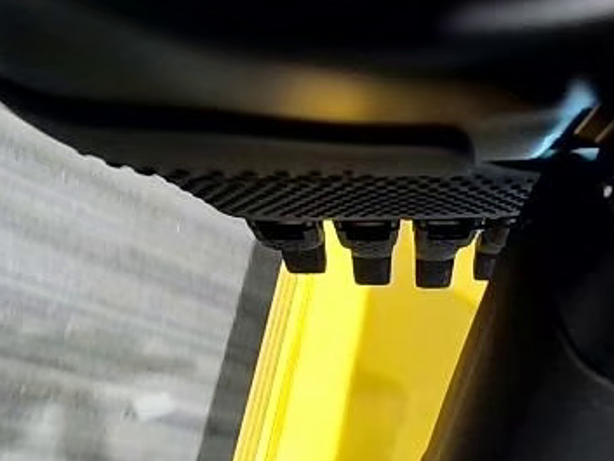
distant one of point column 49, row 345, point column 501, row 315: point column 49, row 345
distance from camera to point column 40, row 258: 0.617m
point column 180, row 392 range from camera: 0.651m
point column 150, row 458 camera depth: 0.616m
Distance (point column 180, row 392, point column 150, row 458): 0.080m
